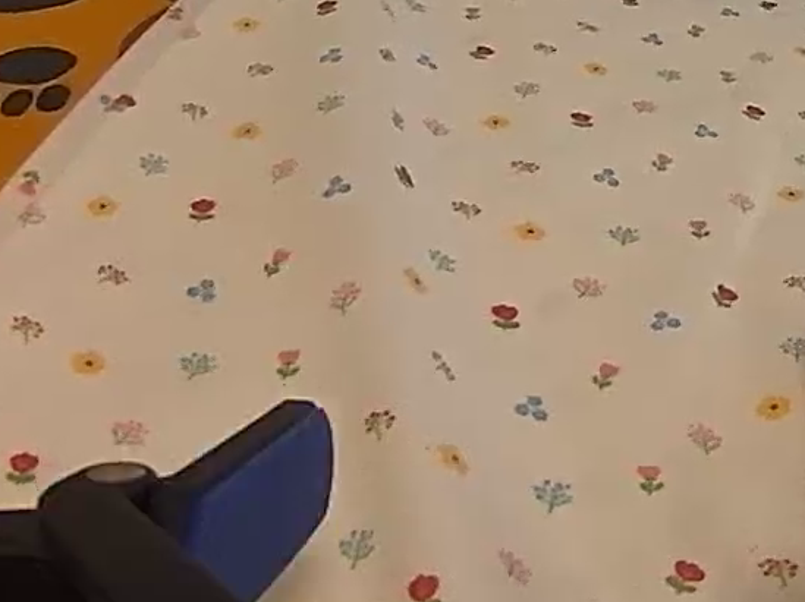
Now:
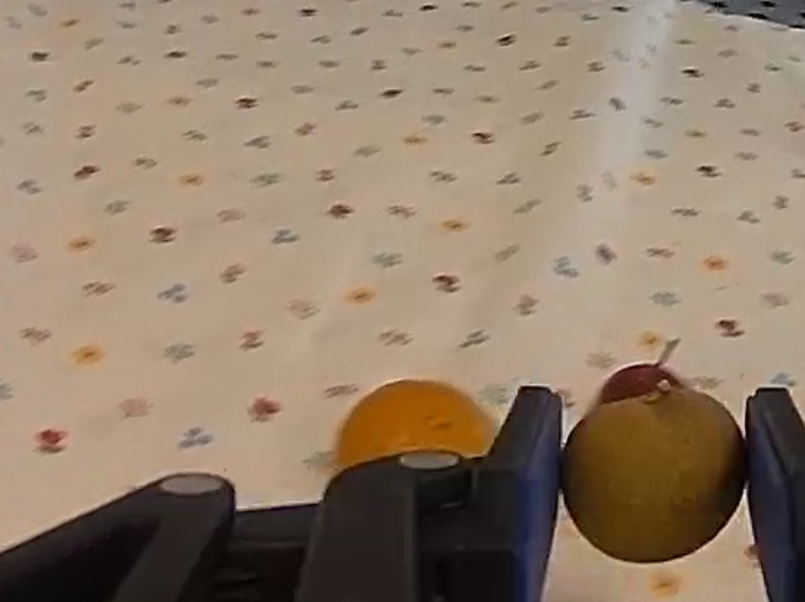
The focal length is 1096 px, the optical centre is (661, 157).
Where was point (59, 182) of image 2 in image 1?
[457, 60]
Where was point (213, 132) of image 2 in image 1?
[603, 25]
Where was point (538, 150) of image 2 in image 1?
out of view
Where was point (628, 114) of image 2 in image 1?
out of view
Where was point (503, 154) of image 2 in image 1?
out of view
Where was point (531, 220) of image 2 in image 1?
out of view
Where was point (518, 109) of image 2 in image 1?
out of view
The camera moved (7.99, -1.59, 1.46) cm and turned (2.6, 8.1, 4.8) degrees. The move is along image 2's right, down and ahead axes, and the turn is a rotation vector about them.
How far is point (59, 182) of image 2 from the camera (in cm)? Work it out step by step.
Same point in image 1: (457, 60)
Lens distortion: too large to triangulate
Depth: about 31.4 cm
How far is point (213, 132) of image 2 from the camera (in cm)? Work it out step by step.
Same point in image 1: (603, 25)
Lens distortion: too large to triangulate
Depth: about 35.8 cm
